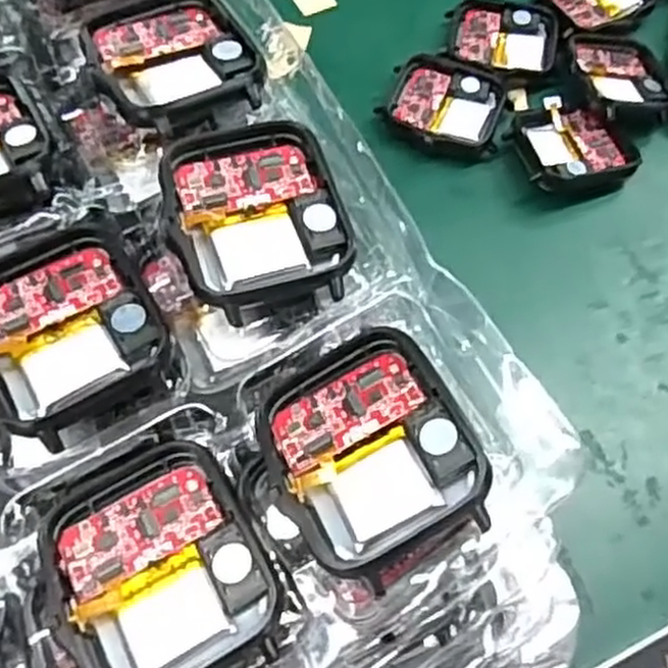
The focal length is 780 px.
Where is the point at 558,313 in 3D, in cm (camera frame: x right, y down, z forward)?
(7.9, -0.7, 27.4)

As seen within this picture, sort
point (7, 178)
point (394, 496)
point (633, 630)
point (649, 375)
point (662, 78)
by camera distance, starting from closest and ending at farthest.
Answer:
point (394, 496) → point (7, 178) → point (633, 630) → point (649, 375) → point (662, 78)

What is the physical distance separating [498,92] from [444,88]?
21 millimetres

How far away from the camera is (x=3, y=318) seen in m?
0.17

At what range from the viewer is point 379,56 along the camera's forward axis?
31.5cm

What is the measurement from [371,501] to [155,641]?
1.86 inches

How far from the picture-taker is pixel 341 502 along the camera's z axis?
152 millimetres

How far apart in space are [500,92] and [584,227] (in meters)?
0.06

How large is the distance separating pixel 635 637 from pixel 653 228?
0.476 feet

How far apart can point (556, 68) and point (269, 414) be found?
217 mm

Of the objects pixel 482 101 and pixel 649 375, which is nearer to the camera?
pixel 649 375

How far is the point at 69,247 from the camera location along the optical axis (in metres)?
0.18

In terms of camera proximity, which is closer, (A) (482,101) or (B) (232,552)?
(B) (232,552)

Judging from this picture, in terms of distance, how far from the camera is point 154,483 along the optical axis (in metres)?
0.16

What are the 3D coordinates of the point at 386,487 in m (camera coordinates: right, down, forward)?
(0.010, 0.030, 0.150)

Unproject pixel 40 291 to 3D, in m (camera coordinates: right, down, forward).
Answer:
(-0.064, -0.009, 0.174)

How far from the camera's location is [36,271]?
0.18 meters

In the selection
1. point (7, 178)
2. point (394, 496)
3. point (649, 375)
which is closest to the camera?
point (394, 496)

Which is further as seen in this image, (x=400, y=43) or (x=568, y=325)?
(x=400, y=43)

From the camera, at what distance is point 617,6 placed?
1.053 ft

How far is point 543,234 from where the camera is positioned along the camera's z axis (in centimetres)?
28.7

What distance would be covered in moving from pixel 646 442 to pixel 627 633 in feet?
0.20

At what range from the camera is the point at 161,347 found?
162 millimetres
